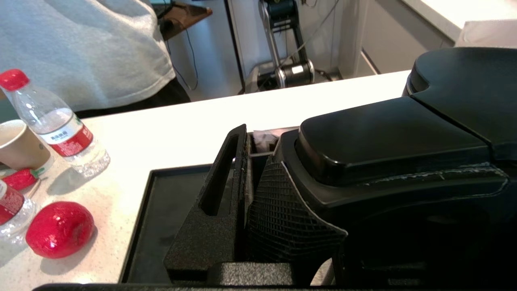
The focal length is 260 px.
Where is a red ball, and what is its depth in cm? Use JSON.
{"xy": [59, 229], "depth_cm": 36.0}
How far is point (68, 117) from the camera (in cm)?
43.7
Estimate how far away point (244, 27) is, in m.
1.672
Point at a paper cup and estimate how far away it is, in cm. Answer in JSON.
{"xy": [18, 143], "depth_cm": 47.7}
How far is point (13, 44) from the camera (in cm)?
55.3
